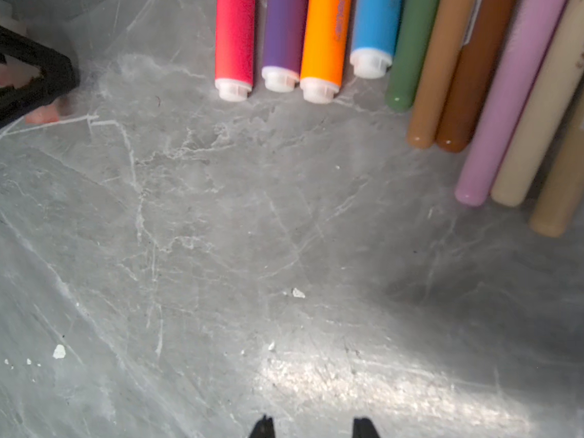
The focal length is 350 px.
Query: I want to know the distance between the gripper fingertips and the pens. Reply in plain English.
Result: From the end effector fingertips to the pens it is 12.6 cm.
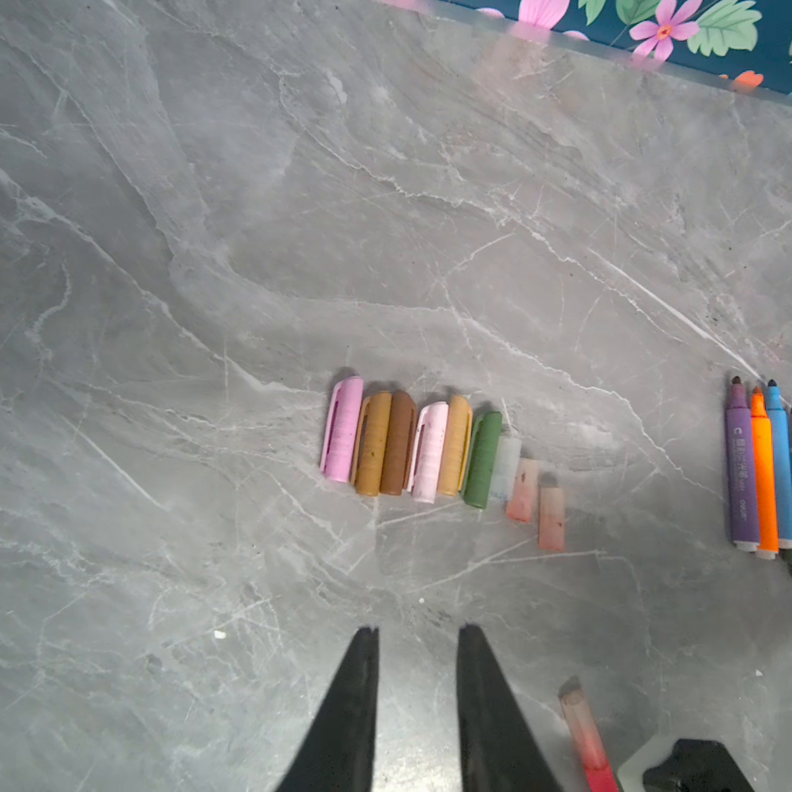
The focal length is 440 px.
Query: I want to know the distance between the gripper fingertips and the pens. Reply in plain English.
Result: From the end effector fingertips to the pens it is 36.9 cm.
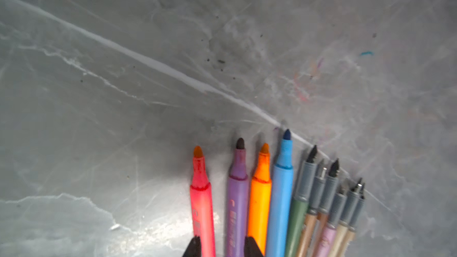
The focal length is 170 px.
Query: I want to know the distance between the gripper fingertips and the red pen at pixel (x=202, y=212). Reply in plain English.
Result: From the end effector fingertips to the red pen at pixel (x=202, y=212) it is 2.7 cm.
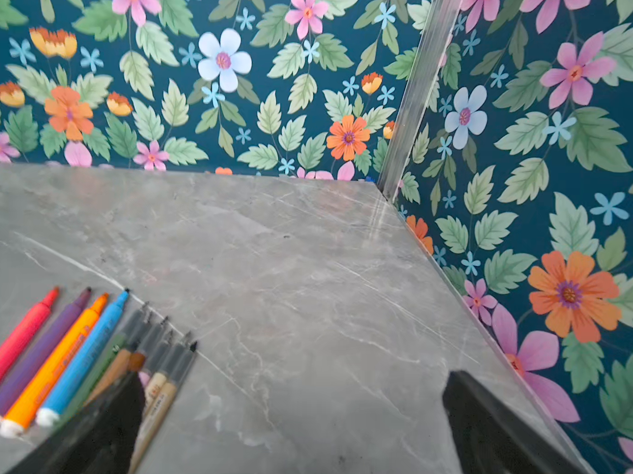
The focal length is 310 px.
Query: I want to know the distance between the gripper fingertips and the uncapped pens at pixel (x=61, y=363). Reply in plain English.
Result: From the end effector fingertips to the uncapped pens at pixel (x=61, y=363) it is 24.9 cm.
